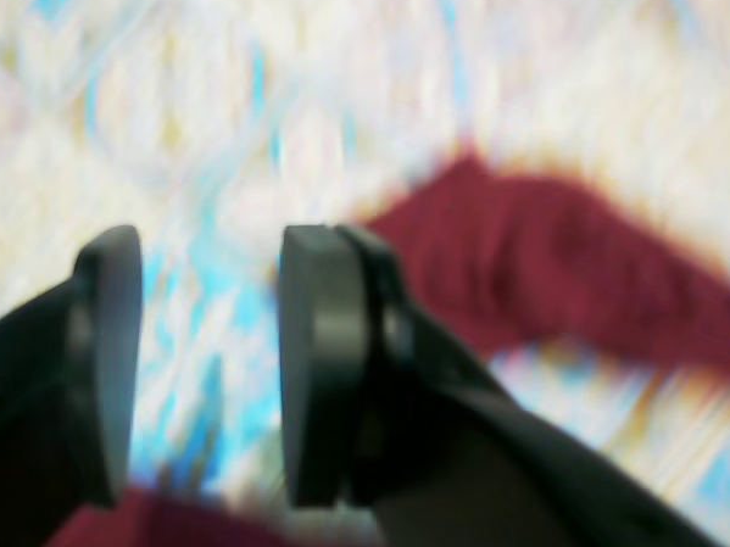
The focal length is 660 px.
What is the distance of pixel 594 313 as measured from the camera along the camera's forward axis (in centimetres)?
24.9

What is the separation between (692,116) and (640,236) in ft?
0.160

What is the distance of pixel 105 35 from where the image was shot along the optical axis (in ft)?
1.006

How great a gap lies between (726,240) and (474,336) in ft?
0.290

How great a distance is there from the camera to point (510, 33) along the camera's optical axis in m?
0.282

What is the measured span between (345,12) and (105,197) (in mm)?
132

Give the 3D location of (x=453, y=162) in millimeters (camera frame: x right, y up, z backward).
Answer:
(32, 42, -269)

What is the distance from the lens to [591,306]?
25.0cm

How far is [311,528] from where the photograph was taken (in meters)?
0.236

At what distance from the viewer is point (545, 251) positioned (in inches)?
10.09

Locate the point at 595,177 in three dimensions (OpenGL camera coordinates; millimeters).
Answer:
(81, 34, -263)

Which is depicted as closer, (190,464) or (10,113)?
(190,464)

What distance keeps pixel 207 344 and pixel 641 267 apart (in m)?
0.159

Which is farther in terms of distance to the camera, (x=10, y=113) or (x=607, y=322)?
(x=10, y=113)

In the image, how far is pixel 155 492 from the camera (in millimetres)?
245

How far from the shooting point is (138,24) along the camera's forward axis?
0.306m

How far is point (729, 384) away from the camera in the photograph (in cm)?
24.0

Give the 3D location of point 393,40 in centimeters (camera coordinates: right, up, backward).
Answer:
(1.0, 9.6, -28.7)

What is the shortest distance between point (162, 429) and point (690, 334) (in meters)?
0.191

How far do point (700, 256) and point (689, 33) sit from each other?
0.280ft
